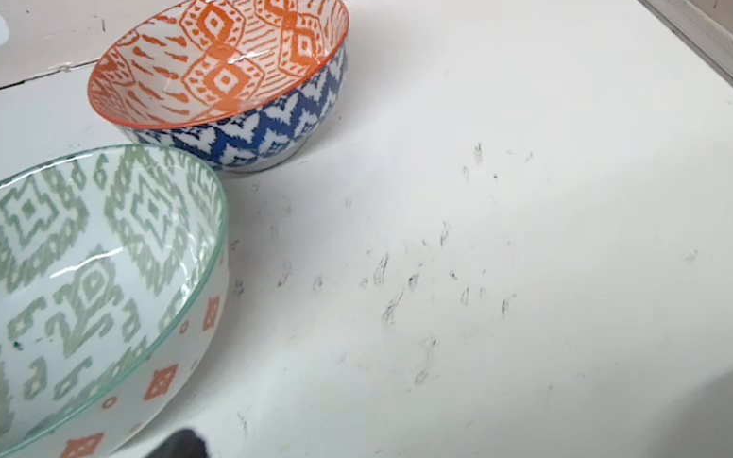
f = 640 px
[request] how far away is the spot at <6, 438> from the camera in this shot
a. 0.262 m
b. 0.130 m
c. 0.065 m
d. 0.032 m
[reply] a.
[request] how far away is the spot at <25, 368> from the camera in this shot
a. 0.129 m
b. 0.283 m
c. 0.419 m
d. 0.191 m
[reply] b.
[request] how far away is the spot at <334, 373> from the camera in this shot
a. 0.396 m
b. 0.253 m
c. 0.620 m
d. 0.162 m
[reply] b.
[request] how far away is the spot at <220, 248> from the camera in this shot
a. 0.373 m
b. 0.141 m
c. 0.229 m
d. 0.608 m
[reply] c.
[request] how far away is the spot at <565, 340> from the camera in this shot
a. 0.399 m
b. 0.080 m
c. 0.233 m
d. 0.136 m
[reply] c.
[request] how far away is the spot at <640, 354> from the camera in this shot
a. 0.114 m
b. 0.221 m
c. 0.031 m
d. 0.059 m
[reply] b.
